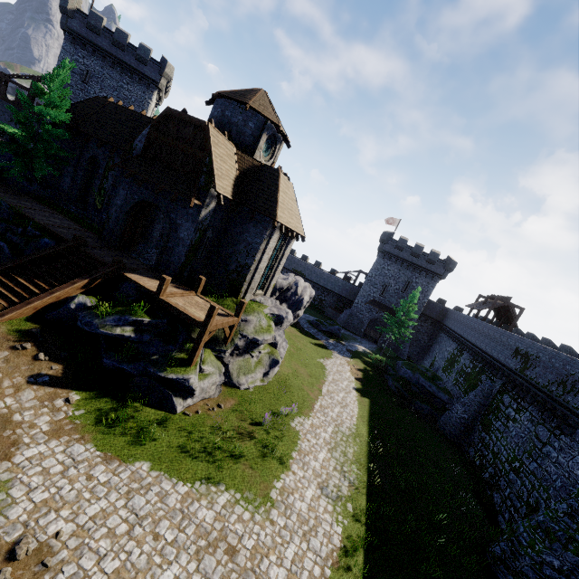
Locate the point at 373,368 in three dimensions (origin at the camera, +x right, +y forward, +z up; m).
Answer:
(9.67, 33.47, -9.15)

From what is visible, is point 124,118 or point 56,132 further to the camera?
point 124,118

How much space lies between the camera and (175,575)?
25.1 ft

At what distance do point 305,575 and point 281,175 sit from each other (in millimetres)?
20038

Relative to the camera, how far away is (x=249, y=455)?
12664 millimetres

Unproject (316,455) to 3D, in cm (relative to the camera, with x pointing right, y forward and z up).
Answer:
(136, 1473, -845)

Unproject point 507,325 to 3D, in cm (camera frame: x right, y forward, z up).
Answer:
(2667, 3534, -436)

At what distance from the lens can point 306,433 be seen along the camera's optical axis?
1600cm

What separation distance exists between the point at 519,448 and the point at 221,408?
60.9 feet

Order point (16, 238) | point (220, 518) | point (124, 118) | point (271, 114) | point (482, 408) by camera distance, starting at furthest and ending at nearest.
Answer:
point (482, 408), point (124, 118), point (271, 114), point (16, 238), point (220, 518)

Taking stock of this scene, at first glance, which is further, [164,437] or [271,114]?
[271,114]

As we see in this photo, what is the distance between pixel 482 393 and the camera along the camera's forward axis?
79.8ft

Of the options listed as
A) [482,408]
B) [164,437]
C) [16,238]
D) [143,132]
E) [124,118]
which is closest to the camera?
[164,437]

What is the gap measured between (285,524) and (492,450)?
1780cm

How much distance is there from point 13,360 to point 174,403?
6.07 metres

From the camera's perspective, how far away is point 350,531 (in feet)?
37.3

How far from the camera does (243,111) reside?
62.6 feet

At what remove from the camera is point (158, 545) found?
26.7 ft

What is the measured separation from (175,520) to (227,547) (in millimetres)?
1804

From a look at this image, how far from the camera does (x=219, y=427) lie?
44.2 feet

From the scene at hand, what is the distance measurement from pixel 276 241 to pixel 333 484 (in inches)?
578

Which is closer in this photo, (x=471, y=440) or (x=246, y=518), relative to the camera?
(x=246, y=518)

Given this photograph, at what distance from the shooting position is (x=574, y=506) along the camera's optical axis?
1206 centimetres
